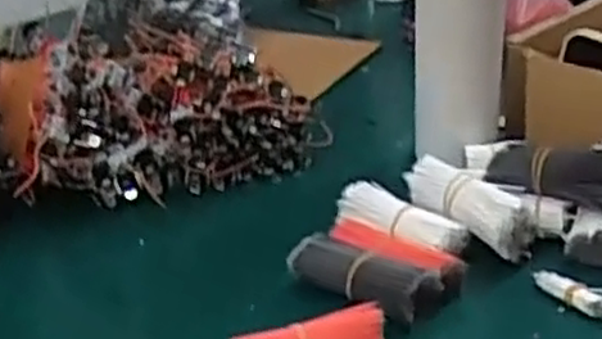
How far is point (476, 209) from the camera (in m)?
0.595
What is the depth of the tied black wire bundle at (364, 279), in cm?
57.6
